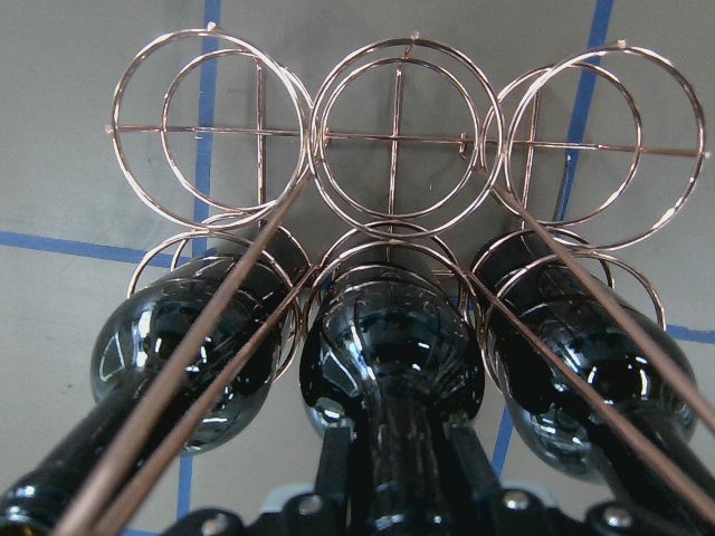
<question>Does the camera see point (242,499) at a greater distance than point (77,187)?
(A) No
(B) Yes</question>
<answer>(B) Yes</answer>
<question>depth of point (522,37)
(A) 0.32 meters
(B) 0.21 meters</question>
<answer>(A) 0.32 meters</answer>
<question>How far does the camera sit from point (99,166)?
(A) 0.16 meters
(B) 1.60 meters
(C) 0.75 meters
(D) 0.35 meters</question>
<answer>(D) 0.35 meters</answer>
<question>How far does point (327,434) lie from the point of view of this shot?
(A) 0.10 meters
(B) 0.15 meters</question>
<answer>(B) 0.15 meters</answer>
<question>How far is point (211,394) from me, looking through this camera?
(A) 0.12 meters
(B) 0.18 meters</question>
<answer>(B) 0.18 meters</answer>
<question>Let me know whether point (121,247) is farther from the camera than 0.59 meters.
(A) Yes
(B) No</question>
<answer>(B) No</answer>
